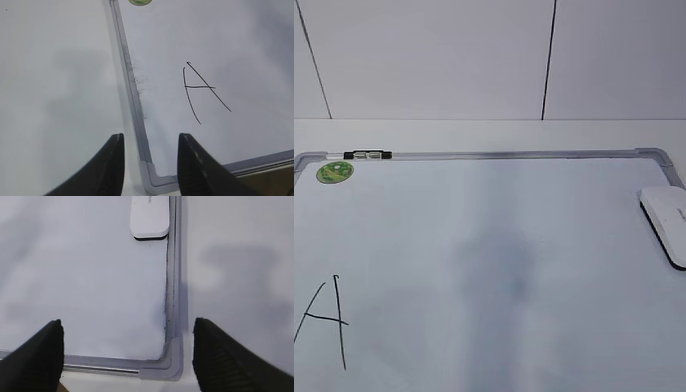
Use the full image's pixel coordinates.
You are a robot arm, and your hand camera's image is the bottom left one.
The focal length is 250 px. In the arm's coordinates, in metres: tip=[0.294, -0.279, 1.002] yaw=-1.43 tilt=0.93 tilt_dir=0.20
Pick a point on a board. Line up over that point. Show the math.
Board: pixel (108, 333)
Where the gripper would land: (137, 386)
Offset right in the image ≈ -0.036 m
Offset up in the image ≈ 0.067 m
Image right, in the arm's axes = (cos(yaw), sin(yaw)) = (cos(-1.43), sin(-1.43)) = (0.140, -0.990)
Image up, in the arm's axes = (-sin(yaw), cos(yaw)) = (0.990, 0.140)
Move = offset right × image right + offset up × image up = -0.036 × (0.140, -0.990) + 0.067 × (0.990, 0.140) = (0.061, 0.045) m
New position = tip + move = (0.294, -0.279) + (0.061, 0.045) = (0.355, -0.234) m
Distance to move = √(0.061² + 0.045²) = 0.076 m
Already lined up (within 0.02 m)? 0.076 ≥ 0.02, so no
